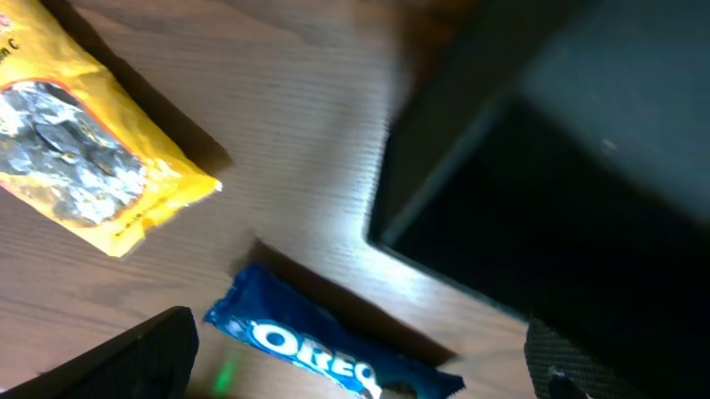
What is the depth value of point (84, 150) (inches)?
7.2
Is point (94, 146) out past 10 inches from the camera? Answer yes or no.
No
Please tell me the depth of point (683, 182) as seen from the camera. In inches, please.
6.5
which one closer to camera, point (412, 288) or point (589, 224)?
point (589, 224)
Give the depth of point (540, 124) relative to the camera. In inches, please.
6.3
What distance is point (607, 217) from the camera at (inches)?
7.0
